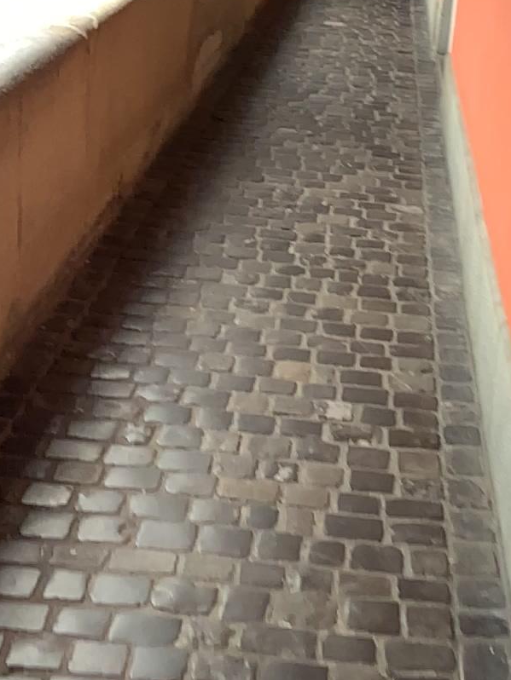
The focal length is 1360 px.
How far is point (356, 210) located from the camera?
14.4 feet

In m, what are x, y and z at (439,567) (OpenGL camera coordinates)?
(0.34, -0.41, -2.54)

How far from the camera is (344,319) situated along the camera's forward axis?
3.56 m

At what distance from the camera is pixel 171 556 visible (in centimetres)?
253

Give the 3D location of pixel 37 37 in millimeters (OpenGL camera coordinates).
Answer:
(-560, 768, -3441)

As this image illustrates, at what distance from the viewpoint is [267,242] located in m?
4.06

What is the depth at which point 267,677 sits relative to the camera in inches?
87.7

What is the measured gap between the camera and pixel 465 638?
235cm

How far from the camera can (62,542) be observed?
8.35 ft

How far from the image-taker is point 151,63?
15.3 feet

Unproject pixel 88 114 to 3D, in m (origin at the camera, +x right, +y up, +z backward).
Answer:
(-0.48, 0.64, -3.88)

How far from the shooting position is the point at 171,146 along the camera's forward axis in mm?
4903
